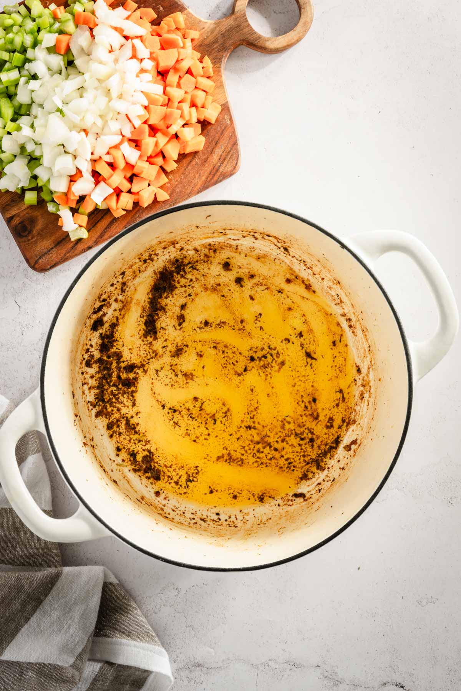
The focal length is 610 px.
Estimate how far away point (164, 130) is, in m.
0.473
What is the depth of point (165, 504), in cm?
50.7
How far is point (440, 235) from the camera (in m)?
0.523
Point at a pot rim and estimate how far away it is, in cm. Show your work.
Position in the image: (325, 233)
Edge pixels: (142, 219), (314, 551)
Size in pixels = sqrt((314 - 142)^2 + (551 - 219)^2) = 374 px
True size: about 24.5 cm
Distance from the camera = focal length * true size / size in pixels = 610 * 24.5 / 374 = 40.0 cm
